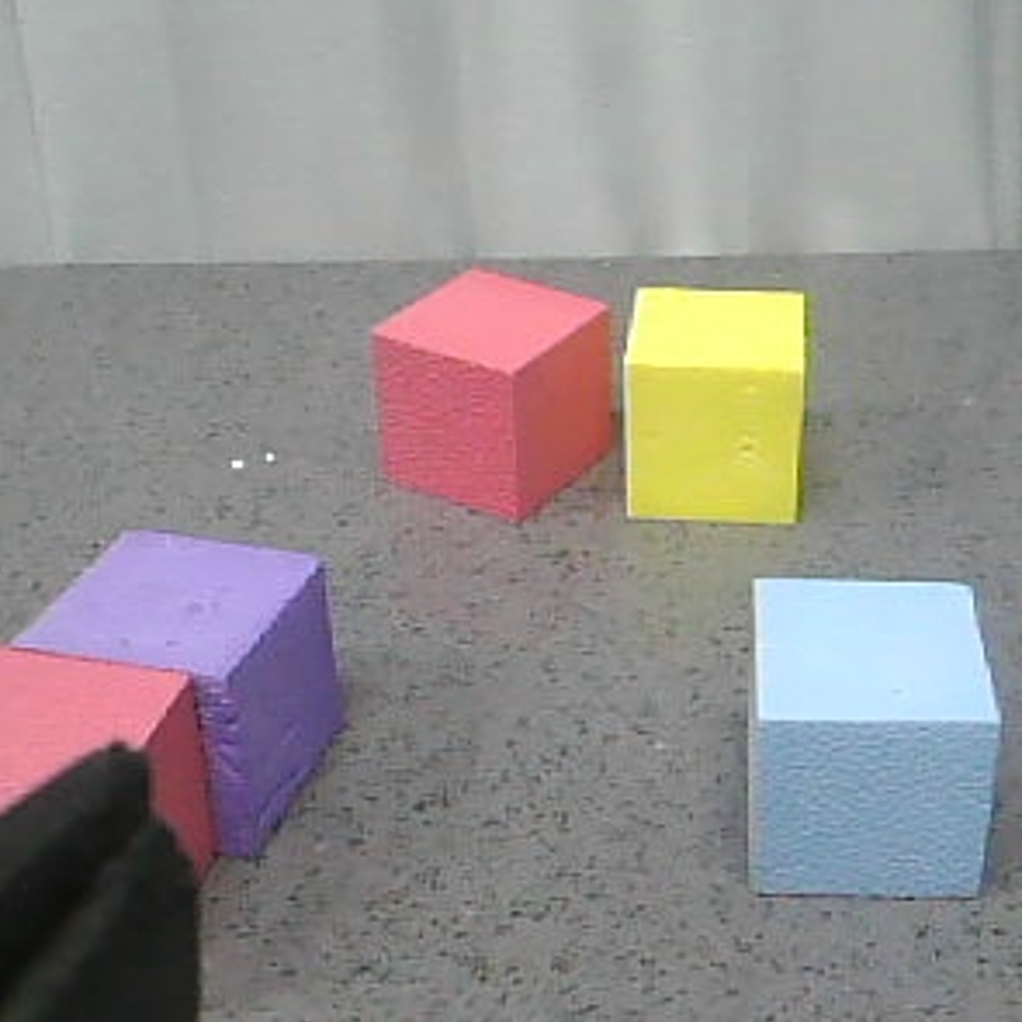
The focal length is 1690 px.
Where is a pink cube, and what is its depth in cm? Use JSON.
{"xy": [497, 368], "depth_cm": 56.0}
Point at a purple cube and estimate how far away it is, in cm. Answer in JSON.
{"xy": [233, 614], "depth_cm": 44.2}
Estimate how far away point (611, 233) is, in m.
0.783
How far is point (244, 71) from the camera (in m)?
0.728
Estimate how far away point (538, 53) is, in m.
0.736
